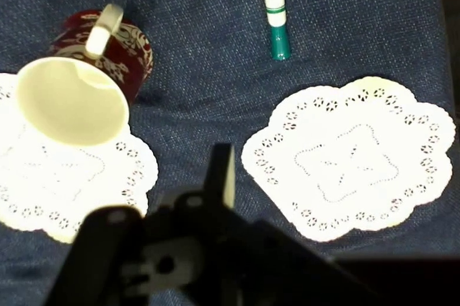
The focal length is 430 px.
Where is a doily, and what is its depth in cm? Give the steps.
Location: (346, 161)
Edge pixels: (253, 178), (454, 135)
Span in the image = √((454 - 253)² + (178 - 135)²) = 206 px
Physical span ≈ 23.8 cm
Distance from the camera = focal length × physical span / span in the image = 430 × 23.8 / 206 = 49.7 cm
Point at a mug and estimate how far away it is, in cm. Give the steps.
Location: (78, 84)
Edge pixels: (41, 133), (138, 28)
Span in the image = √((138 - 41)² + (133 - 28)²) = 143 px
Physical span ≈ 12.5 cm
Distance from the camera = focal length × physical span / span in the image = 430 × 12.5 / 143 = 37.6 cm
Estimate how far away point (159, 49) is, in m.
0.43
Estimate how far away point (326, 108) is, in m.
0.47
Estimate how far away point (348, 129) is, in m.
0.49
